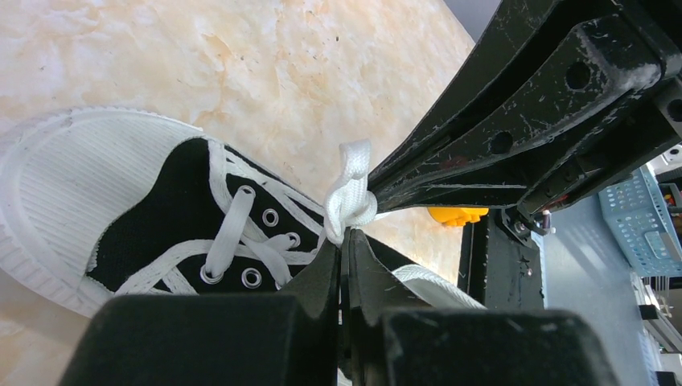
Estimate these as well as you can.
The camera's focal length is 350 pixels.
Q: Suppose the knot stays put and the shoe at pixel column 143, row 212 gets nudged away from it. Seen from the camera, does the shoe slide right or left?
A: left
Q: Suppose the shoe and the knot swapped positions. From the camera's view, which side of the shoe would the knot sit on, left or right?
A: left
